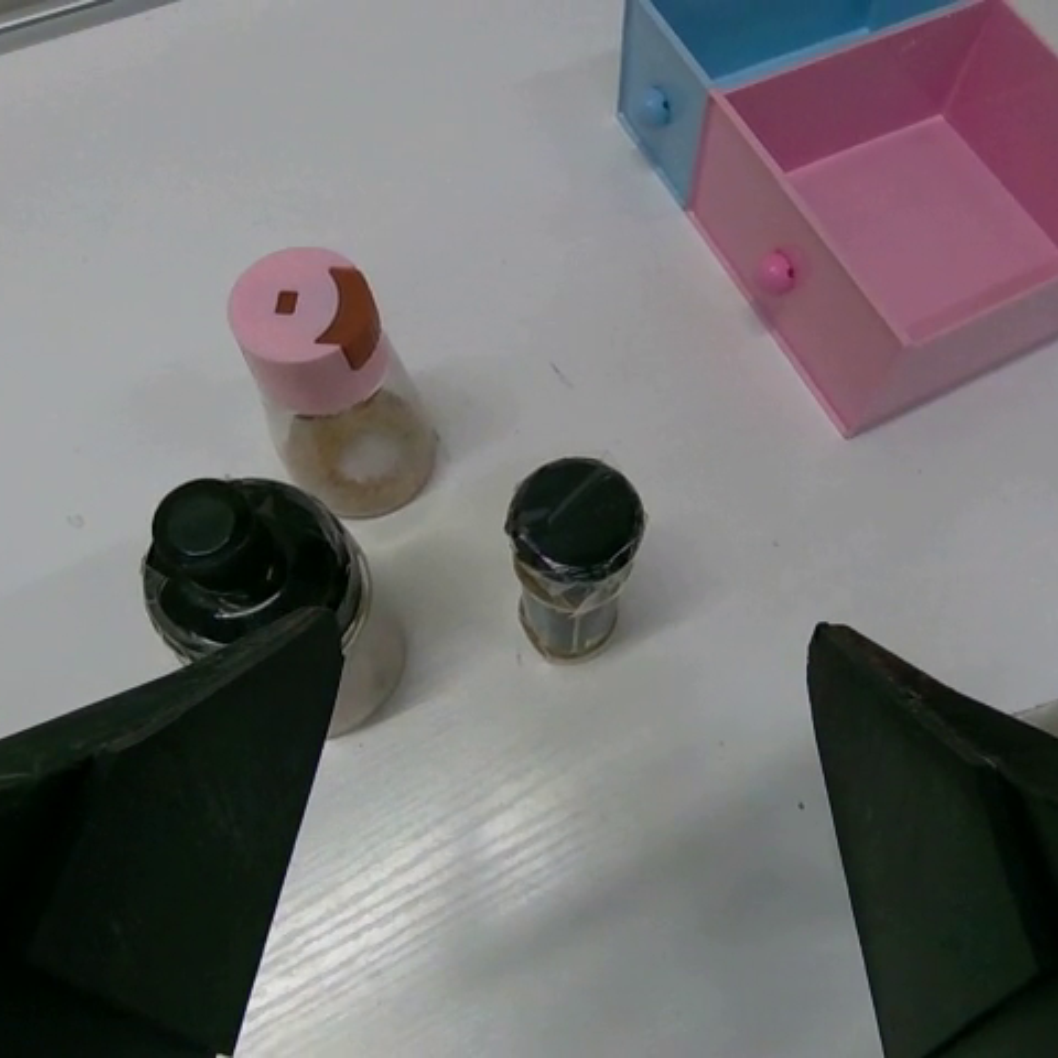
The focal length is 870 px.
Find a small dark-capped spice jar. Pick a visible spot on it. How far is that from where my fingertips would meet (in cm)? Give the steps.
Where the fingertips would meet: pixel (568, 634), depth ≈ 14.9 cm
Small dark-capped spice jar: pixel (576, 519), depth ≈ 25.9 cm
Ahead = object depth - fingertip depth = 25.9 - 14.9 = 11.0 cm
Right of the fingertips ≈ -0.2 cm
Down from the fingertips ≈ -2.2 cm
Straight-line distance = √(ahead² + right² + down²) = √(11.0² + (-0.2)² + (-2.2)²) = 11.2 cm
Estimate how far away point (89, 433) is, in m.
0.373
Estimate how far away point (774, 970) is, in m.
0.310
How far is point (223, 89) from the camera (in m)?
0.453
